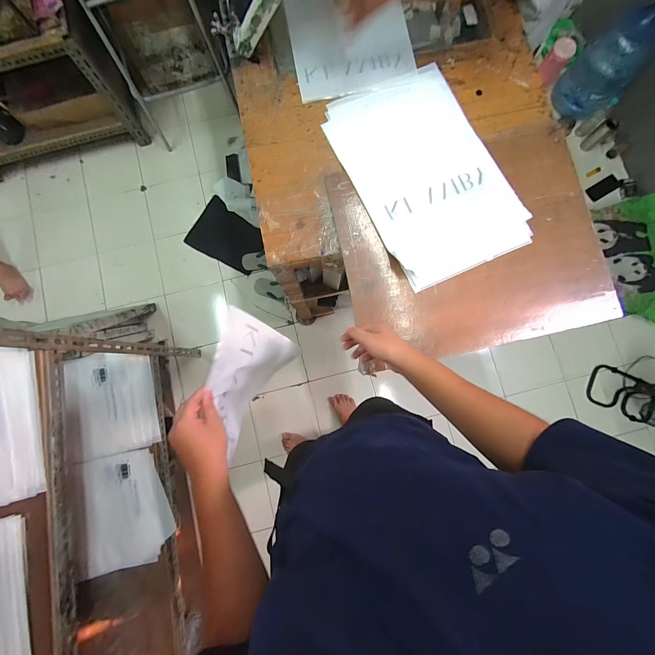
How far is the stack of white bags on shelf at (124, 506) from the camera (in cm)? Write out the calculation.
Edge pixels: (102, 458), (132, 567)
Real size: about 38.0 cm
Apparent size = sqrt((132 - 102)^2 + (567 - 458)^2) = 113 px
Focal length: about 300 px
Depth = focal length * real size / apparent size = 300 * 38.0 / 113 = 100.9 cm
